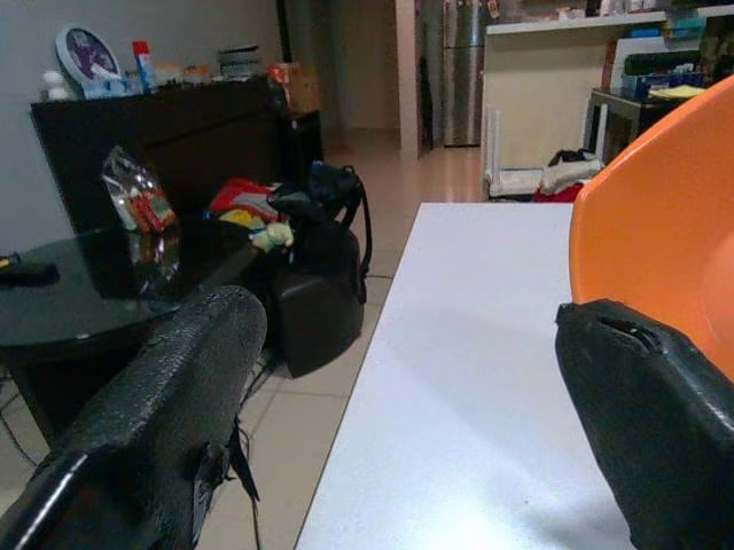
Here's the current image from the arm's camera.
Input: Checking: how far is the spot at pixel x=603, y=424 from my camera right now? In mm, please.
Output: Roughly 82 millimeters from the viewpoint.
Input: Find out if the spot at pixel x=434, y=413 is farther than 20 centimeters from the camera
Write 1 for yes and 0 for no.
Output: 1
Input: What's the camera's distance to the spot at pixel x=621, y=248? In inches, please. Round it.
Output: It's 7 inches away.
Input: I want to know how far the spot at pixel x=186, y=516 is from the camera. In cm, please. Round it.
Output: 7 centimeters, roughly.
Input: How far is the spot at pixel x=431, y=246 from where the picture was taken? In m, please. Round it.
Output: It's roughly 0.52 meters from the lens.
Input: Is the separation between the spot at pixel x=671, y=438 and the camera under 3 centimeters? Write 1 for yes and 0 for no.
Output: 0
